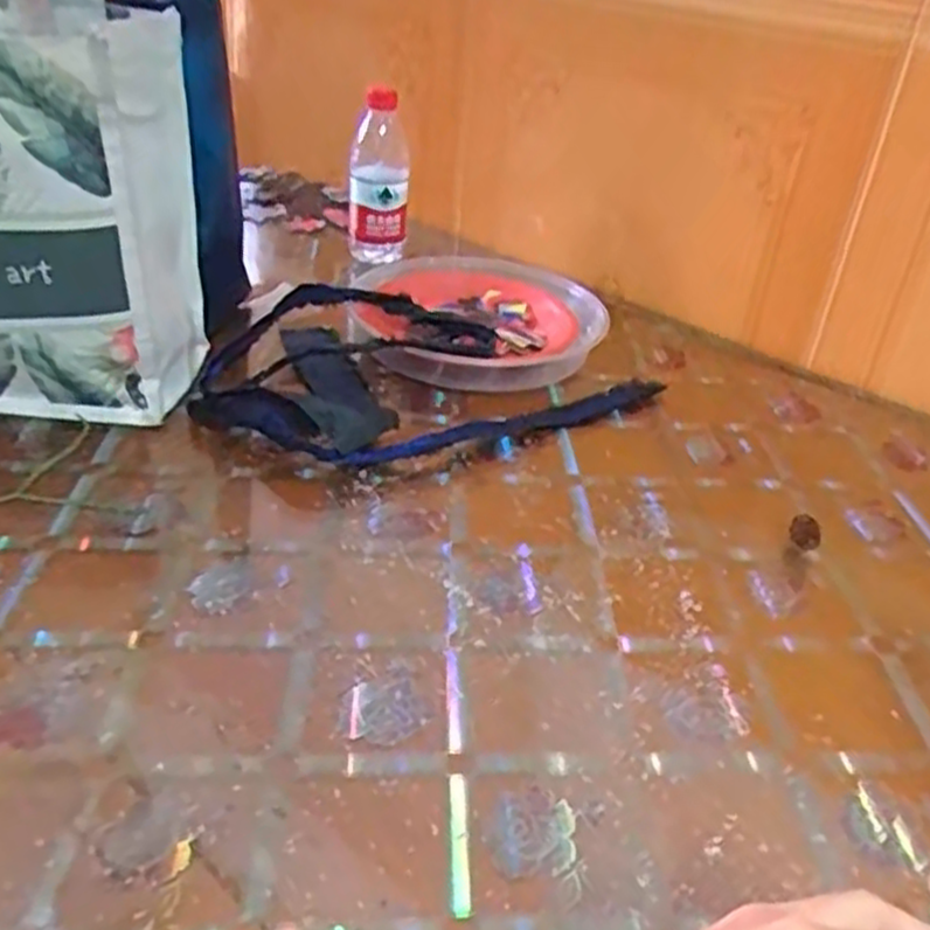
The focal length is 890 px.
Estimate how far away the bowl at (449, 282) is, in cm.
81.9
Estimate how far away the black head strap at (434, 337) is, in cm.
73.3
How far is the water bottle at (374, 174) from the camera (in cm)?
93.0
